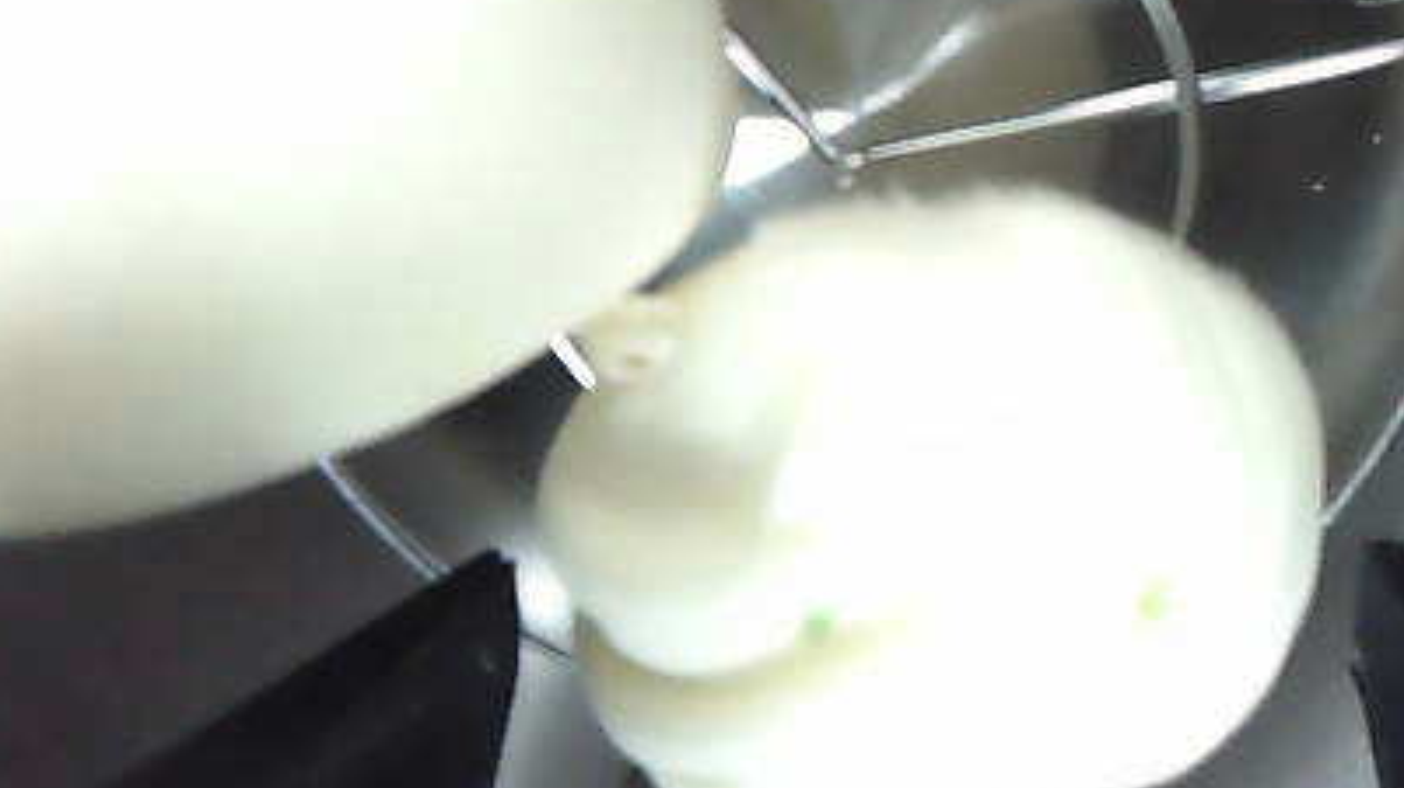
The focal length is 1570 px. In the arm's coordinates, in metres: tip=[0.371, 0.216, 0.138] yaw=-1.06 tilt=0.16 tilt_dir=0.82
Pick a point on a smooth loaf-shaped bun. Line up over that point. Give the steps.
Smooth loaf-shaped bun: pixel (211, 159)
Where the gripper would land: (947, 602)
Gap right in the image ≈ -0.040 m
Gap up in the image ≈ 0.039 m
Image right, in the arm's axes = (cos(yaw), sin(yaw)) = (cos(-1.06), sin(-1.06)) = (0.489, -0.872)
Image up, in the arm's axes = (-sin(yaw), cos(yaw)) = (0.872, 0.489)
Move = gap right · image right + gap up · image up = -0.040 · (0.489, -0.872) + 0.039 · (0.872, 0.489) = (0.014, 0.054) m
Goal = tip + move = (0.371, 0.216) + (0.014, 0.054) = (0.385, 0.270) m
Distance to move = √(0.014² + 0.054²) = 0.056 m
Lined up already (within 0.02 m)? 0.056 ≥ 0.02, so no
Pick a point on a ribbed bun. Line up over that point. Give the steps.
Ribbed bun: pixel (943, 506)
Where the gripper would land: (947, 602)
Gap right in the image ≈ 0.000 m
Gap up in the image ≈ 0.010 m
Image right, in the arm's axes = (cos(yaw), sin(yaw)) = (cos(-1.06), sin(-1.06)) = (0.489, -0.872)
Image up, in the arm's axes = (-sin(yaw), cos(yaw)) = (0.872, 0.489)
Move = gap right · image right + gap up · image up = 0.000 · (0.489, -0.872) + 0.010 · (0.872, 0.489) = (0.009, 0.005) m
Goal = tip + move = (0.371, 0.216) + (0.009, 0.005) = (0.380, 0.221) m
Distance to move = √(0.009² + 0.005²) = 0.010 m
Lined up already (within 0.02 m)? 0.010 < 0.02, so yes
